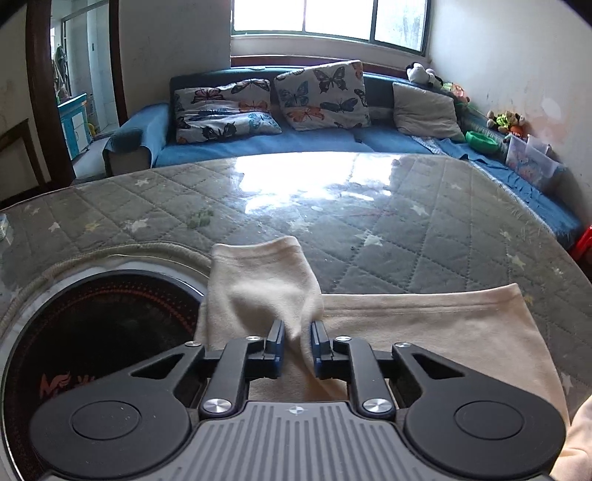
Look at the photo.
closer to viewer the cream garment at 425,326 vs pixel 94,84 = The cream garment at 425,326
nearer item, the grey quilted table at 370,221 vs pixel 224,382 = Pixel 224,382
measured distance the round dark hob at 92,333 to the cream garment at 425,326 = 0.262 m
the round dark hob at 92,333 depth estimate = 0.169 m
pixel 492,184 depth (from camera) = 0.410 m
